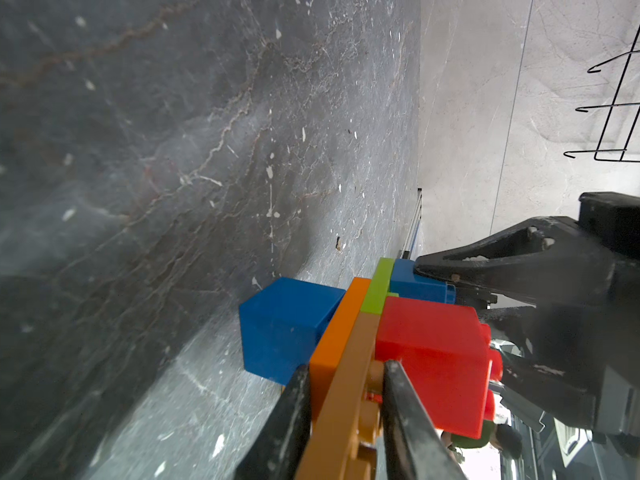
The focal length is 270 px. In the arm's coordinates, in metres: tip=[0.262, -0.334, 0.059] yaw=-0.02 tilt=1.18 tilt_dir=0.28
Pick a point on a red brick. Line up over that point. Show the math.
Red brick: at (431, 365)
Where the gripper would land: (267, 356)
Error right in the picture ≈ 0.008 m
Error up in the picture ≈ 0.009 m (as if seen from straight overhead; perspective puts the point's pixel below the landing spot)
Picture right, in the arm's axes = (cos(yaw), sin(yaw)) = (cos(-0.02), sin(-0.02)) = (1.000, -0.020)
Picture up, in the arm's axes = (-sin(yaw), cos(yaw)) = (0.020, 1.000)
Move = error right · picture right + error up · picture up = 0.008 · (1.000, -0.020) + 0.009 · (0.020, 1.000) = (0.008, 0.009) m
New position = tip + move = (0.262, -0.334) + (0.008, 0.009) = (0.270, -0.325) m
Length of the move = √(0.008² + 0.009²) = 0.012 m
Lined up before the move (within 0.02 m)? 0.012 < 0.02, so yes
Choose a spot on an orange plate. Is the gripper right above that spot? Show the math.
Orange plate: at (337, 333)
Where the gripper would land: (267, 356)
Error right in the picture ≈ 0.001 m
Error up in the picture ≈ 0.017 m
Picture right, in the arm's axes = (cos(yaw), sin(yaw)) = (cos(-0.02), sin(-0.02)) = (1.000, -0.020)
Picture up, in the arm's axes = (-sin(yaw), cos(yaw)) = (0.020, 1.000)
Move = error right · picture right + error up · picture up = 0.001 · (1.000, -0.020) + 0.017 · (0.020, 1.000) = (0.001, 0.017) m
New position = tip + move = (0.262, -0.334) + (0.001, 0.017) = (0.263, -0.317) m
Length of the move = √(0.001² + 0.017²) = 0.017 m
Lined up (within 0.02 m)? 0.017 < 0.02, so yes
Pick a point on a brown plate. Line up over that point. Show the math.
Brown plate: at (349, 399)
Where the gripper would land: (267, 356)
Error right in the picture ≈ -0.021 m (as if seen from straight overhead; perspective puts the point's pixel right of the landing spot)
Error up in the picture ≈ 0.016 m (as if seen from straight overhead; perspective puts the point's pixel below the landing spot)
Picture right, in the arm's axes = (cos(yaw), sin(yaw)) = (cos(-0.02), sin(-0.02)) = (1.000, -0.020)
Picture up, in the arm's axes = (-sin(yaw), cos(yaw)) = (0.020, 1.000)
Move = error right · picture right + error up · picture up = -0.021 · (1.000, -0.020) + 0.016 · (0.020, 1.000) = (-0.021, 0.016) m
New position = tip + move = (0.262, -0.334) + (-0.021, 0.016) = (0.241, -0.318) m
Length of the move = √((-0.021)² + 0.016²) = 0.026 m
Lined up before the move (within 0.02 m)? 0.026 ≥ 0.02, so no
